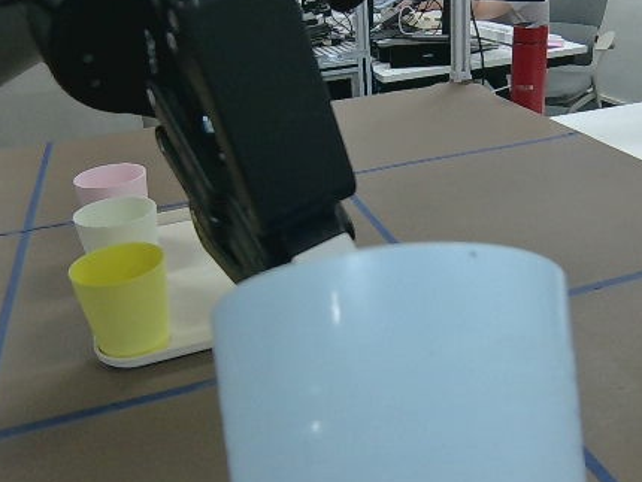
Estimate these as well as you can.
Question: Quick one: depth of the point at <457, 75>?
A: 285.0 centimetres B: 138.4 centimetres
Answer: B

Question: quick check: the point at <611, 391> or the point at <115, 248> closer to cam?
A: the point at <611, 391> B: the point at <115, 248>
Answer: A

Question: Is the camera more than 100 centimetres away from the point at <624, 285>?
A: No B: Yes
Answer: A

